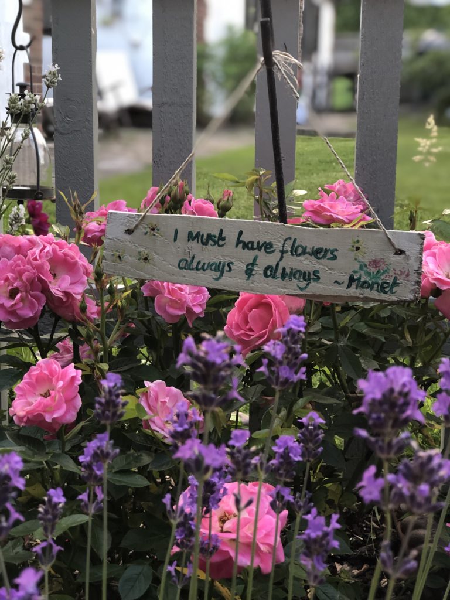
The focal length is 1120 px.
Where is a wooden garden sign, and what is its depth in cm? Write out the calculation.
Location: (265, 256)
Edges: (106, 242), (420, 271)
Size in the image = sqrt((420 - 106)^2 + (271 - 242)^2) = 315 px
Real size: about 29.7 cm
Depth = focal length * real size / size in the image = 1120 * 29.7 / 315 = 105.6 cm
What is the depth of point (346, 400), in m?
1.146
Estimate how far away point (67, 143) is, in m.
1.454
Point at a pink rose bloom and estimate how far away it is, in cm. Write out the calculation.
Location: (246, 530)
Edges: (228, 577), (256, 481)
Size in the image = sqrt((256 - 228)^2 + (577 - 481)^2) = 100 px
Real size: about 8.2 cm
Depth = focal length * real size / size in the image = 1120 * 8.2 / 100 = 91.8 cm
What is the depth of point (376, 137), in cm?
139.2
